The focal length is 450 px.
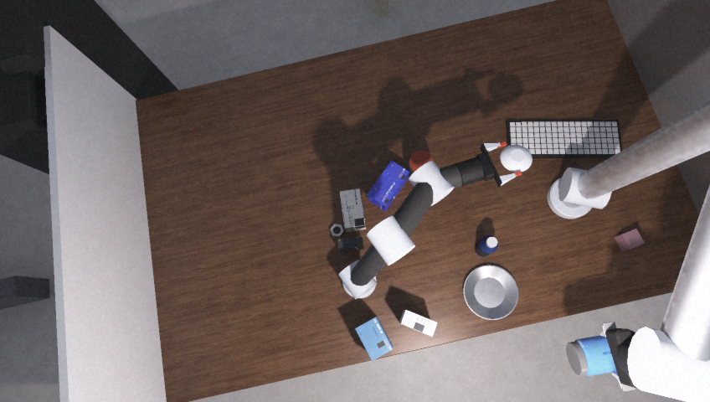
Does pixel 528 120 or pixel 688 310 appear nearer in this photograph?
pixel 688 310

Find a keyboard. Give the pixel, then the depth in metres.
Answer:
[566, 137], 1.468 metres

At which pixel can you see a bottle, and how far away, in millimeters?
(486, 245), 1305 millimeters

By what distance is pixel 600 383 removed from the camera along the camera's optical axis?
188.4 cm

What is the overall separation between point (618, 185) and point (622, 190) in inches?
15.38

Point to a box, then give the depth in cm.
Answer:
(351, 244), 136.2 cm

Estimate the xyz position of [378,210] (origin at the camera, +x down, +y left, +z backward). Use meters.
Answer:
(0.031, -0.078, -1.470)

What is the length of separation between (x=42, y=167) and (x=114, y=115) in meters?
0.270

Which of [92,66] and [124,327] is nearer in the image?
[124,327]

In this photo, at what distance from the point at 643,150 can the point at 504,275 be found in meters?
0.573

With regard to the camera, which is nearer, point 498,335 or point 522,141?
point 522,141

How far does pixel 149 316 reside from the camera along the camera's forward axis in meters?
1.390

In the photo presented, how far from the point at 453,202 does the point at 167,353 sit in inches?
40.16

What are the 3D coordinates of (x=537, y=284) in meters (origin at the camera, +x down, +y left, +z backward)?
(0.255, -0.559, -1.378)

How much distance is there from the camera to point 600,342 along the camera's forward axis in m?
0.965

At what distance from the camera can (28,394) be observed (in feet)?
6.711

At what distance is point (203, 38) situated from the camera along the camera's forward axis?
2.436 meters

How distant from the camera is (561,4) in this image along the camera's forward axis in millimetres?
1603

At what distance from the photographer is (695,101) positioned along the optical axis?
130.3 centimetres

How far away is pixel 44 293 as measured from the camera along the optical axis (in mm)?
2118
